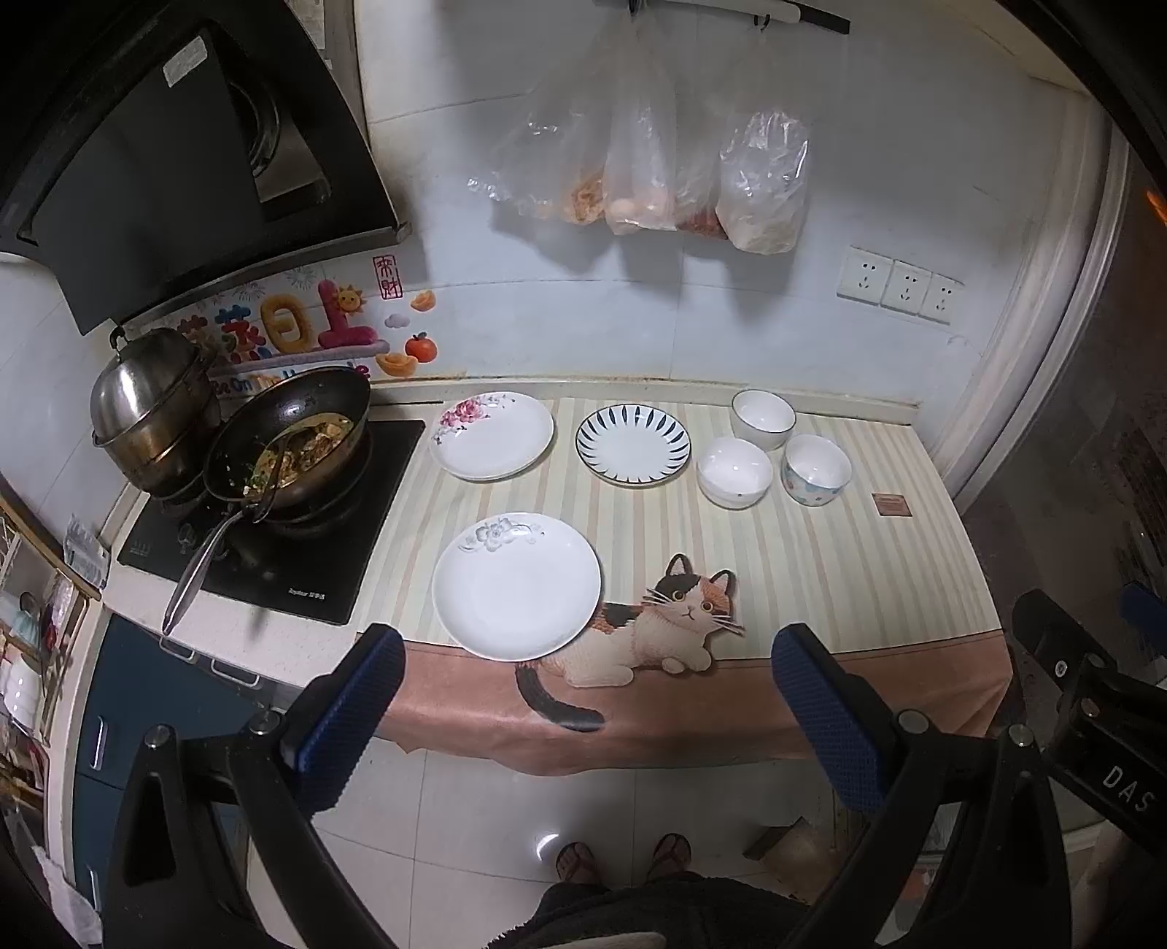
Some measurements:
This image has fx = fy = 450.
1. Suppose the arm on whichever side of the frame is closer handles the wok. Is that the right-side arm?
No.
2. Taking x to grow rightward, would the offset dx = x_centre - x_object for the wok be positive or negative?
Positive.
